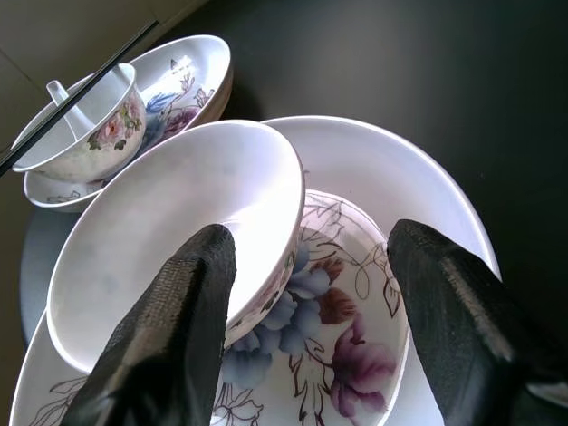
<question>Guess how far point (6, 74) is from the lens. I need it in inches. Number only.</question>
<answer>17.2</answer>
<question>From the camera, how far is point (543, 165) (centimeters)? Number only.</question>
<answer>16.1</answer>
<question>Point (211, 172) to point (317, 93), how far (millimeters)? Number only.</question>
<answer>108</answer>
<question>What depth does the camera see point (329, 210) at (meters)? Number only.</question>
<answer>0.195</answer>
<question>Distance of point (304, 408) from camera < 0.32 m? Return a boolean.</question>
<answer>true</answer>
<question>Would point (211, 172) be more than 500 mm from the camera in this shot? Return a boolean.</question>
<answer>false</answer>
